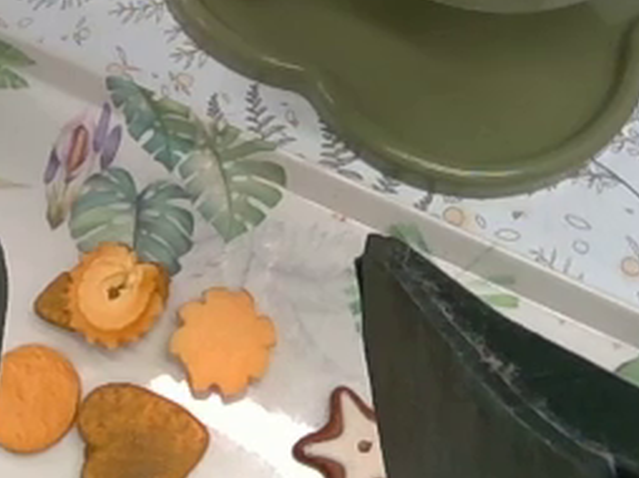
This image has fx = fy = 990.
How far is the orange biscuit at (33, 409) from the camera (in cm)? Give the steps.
Physical size ≈ 4.3 cm
Edges: (24, 454), (47, 348)
Apparent size = √((47 − 24)² + (454 − 348)²) = 108 px
Depth = focal length × physical size ÷ apparent size = 990 × 4.3 ÷ 108 = 39.4 cm
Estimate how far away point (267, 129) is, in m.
0.463
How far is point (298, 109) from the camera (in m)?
0.466
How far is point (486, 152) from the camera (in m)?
0.446
